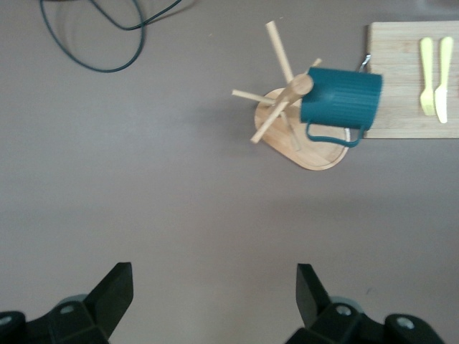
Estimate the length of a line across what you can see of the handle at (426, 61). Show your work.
Physical span ≈ 10.1 cm
Edges: (426, 37), (426, 87)
Span in the image = 87 - 37 = 50 px
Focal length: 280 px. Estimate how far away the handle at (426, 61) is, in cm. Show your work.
Distance from the camera = focal length * physical span / span in the image = 280 * 10.1 / 50 = 56.6 cm
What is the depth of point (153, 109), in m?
0.615
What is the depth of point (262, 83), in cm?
60.5
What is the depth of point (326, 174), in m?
0.624
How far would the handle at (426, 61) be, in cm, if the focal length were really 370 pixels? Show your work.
Distance from the camera = focal length * physical span / span in the image = 370 * 10.1 / 50 = 74.7 cm
